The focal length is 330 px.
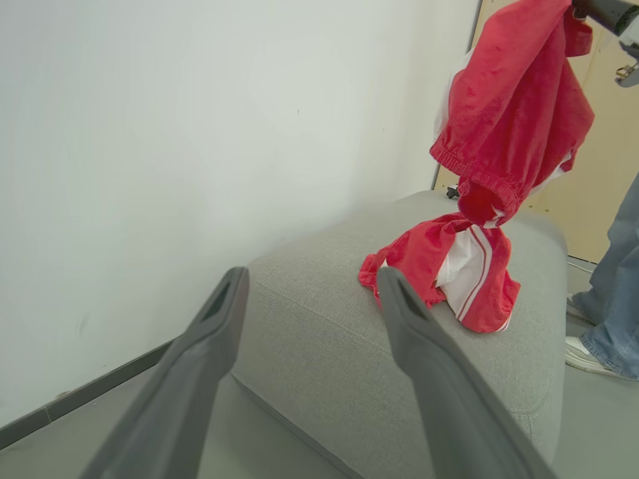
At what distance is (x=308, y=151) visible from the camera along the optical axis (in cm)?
103.7

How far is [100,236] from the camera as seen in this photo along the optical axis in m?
0.62

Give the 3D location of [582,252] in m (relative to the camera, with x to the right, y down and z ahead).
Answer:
(1.457, 0.071, 1.717)

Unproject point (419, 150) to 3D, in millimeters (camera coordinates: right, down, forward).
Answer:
(552, -488, 1790)

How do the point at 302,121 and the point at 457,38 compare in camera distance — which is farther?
the point at 457,38

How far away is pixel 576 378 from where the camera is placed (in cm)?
88.7

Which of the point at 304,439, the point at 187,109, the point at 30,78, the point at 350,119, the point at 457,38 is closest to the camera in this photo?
the point at 30,78

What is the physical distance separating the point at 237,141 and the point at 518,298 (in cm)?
70.8

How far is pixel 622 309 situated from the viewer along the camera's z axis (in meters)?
0.87

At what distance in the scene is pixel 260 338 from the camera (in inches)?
22.14

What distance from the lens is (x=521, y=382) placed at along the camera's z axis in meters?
0.41

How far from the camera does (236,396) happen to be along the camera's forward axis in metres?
0.76

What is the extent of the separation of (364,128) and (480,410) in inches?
50.91

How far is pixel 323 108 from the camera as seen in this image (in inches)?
40.39

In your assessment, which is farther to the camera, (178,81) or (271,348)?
(178,81)

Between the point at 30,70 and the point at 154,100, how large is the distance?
19.5 centimetres

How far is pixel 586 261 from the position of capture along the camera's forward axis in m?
1.68

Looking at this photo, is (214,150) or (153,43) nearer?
(153,43)

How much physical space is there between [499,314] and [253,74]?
0.73m

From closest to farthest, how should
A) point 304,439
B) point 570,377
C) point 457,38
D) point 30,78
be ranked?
point 30,78 → point 304,439 → point 570,377 → point 457,38

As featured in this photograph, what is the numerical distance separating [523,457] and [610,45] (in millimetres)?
2162

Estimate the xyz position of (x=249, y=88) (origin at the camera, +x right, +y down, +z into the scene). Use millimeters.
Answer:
(-166, -361, 783)

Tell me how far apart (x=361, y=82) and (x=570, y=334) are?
112.0 cm
